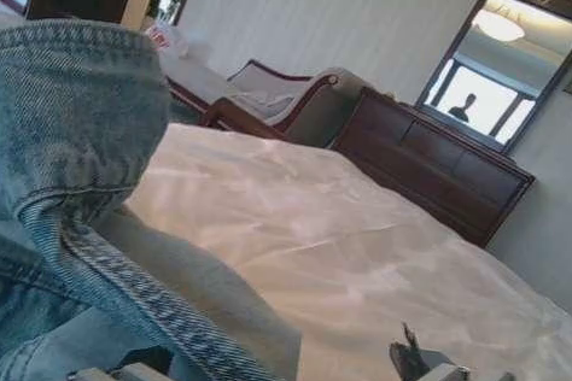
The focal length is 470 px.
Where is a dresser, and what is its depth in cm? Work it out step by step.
Location: (471, 186)
Edges: (352, 112), (509, 212)
Span in the image = sqrt((509 - 352)^2 + (212 - 112)^2) = 186 px
Physical span ≈ 112.6 cm
Distance = focal length * physical span / span in the image = 470 * 112.6 / 186 = 284.5 cm
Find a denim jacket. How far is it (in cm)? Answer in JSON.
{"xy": [19, 133], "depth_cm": 20.8}
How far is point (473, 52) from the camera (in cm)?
307.1
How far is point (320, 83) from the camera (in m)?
2.89
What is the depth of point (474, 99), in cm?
310.2
